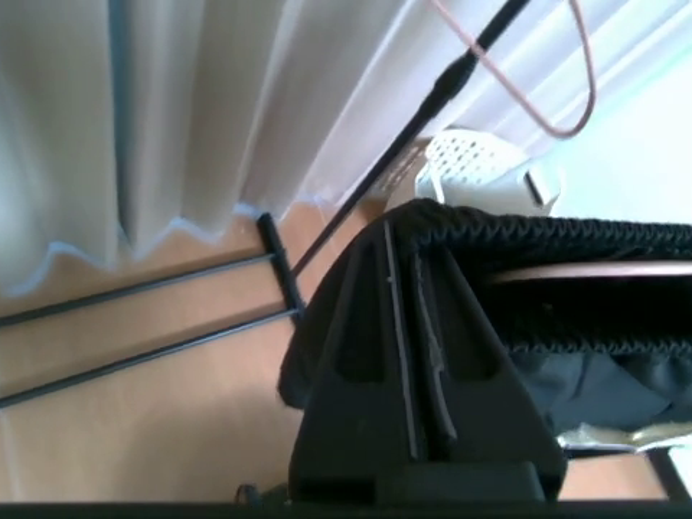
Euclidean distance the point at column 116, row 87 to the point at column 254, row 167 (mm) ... 494
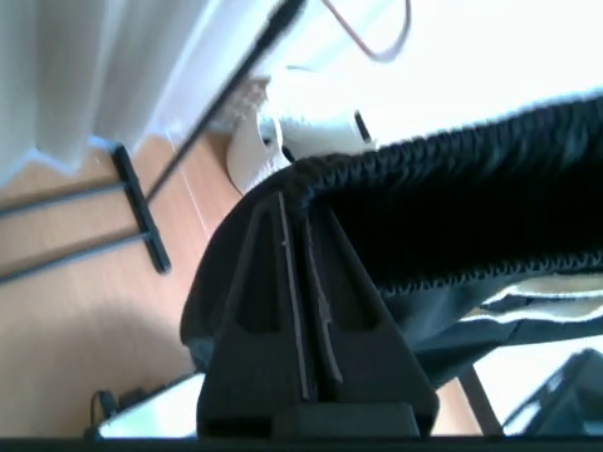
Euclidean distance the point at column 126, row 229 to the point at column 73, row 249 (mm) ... 155
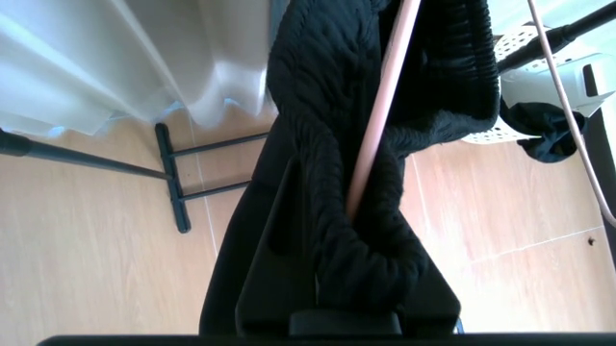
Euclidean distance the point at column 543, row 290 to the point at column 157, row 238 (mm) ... 1615
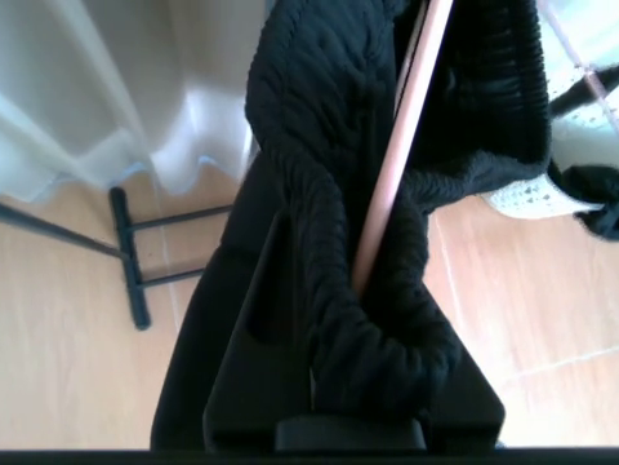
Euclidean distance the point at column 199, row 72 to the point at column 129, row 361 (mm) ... 814
